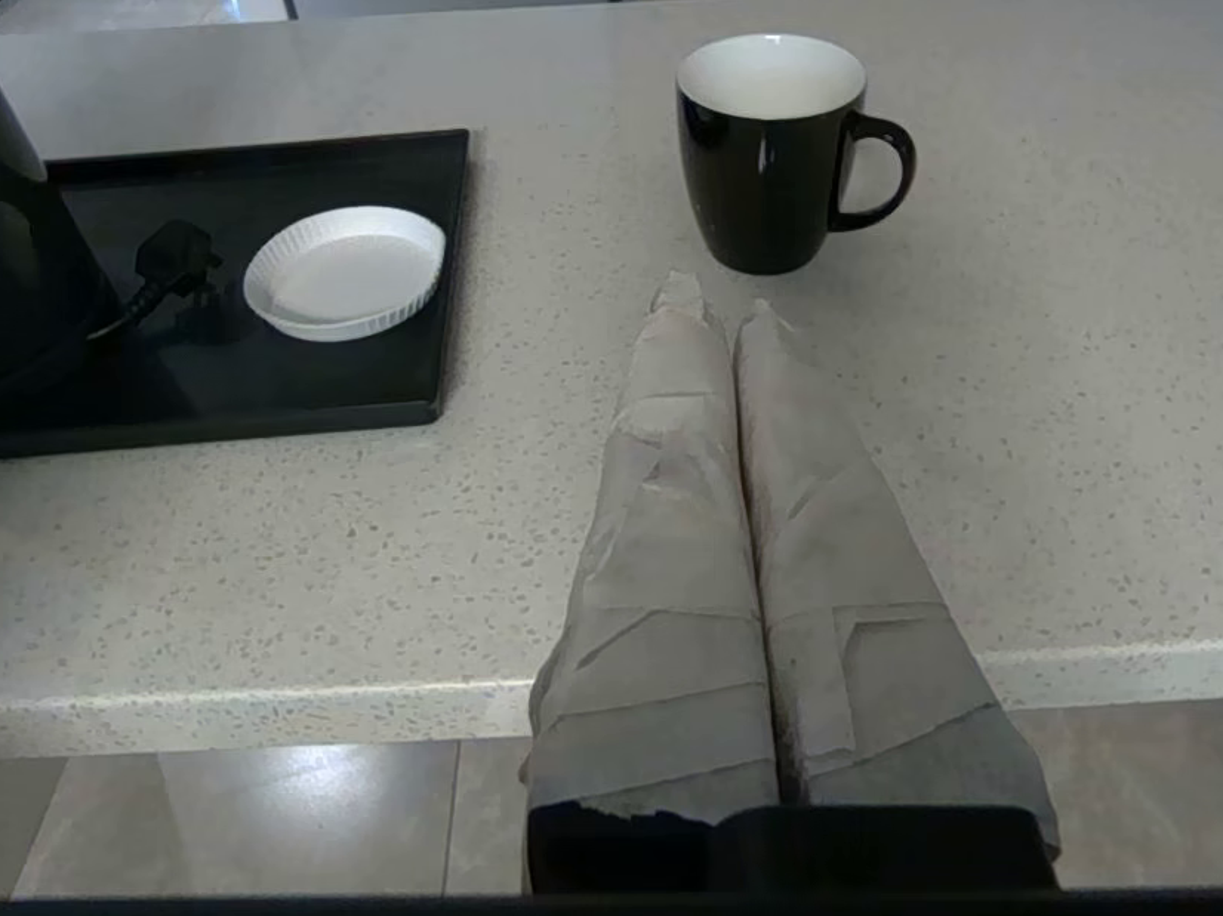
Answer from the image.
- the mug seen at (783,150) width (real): 9.3 centimeters.
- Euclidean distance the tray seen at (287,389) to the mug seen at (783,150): 24.7 centimeters.
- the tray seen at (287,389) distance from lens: 43.4 centimeters.
